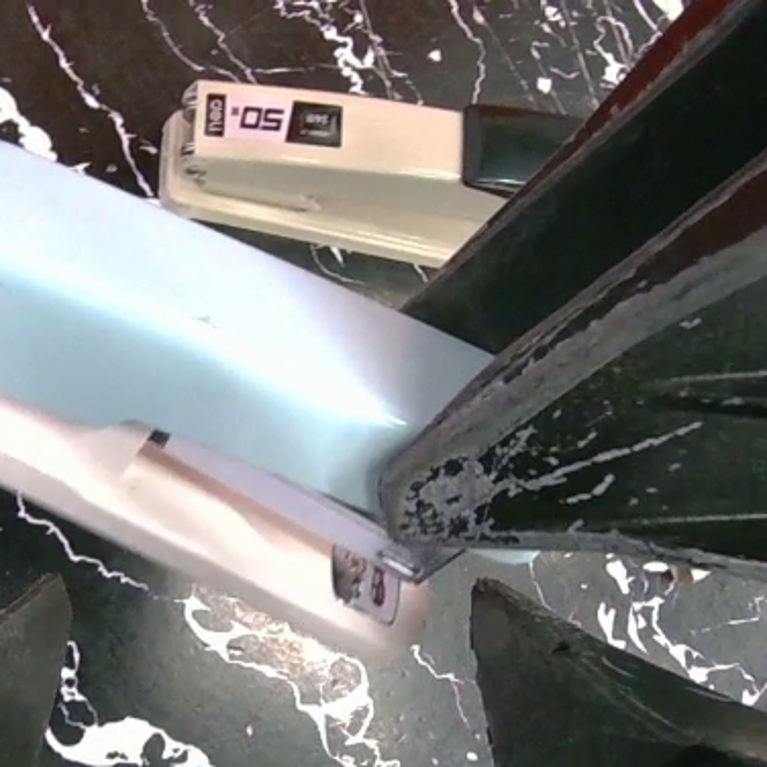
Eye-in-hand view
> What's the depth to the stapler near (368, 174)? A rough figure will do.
23 centimetres
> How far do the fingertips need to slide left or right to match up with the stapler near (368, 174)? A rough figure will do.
right: 3 centimetres
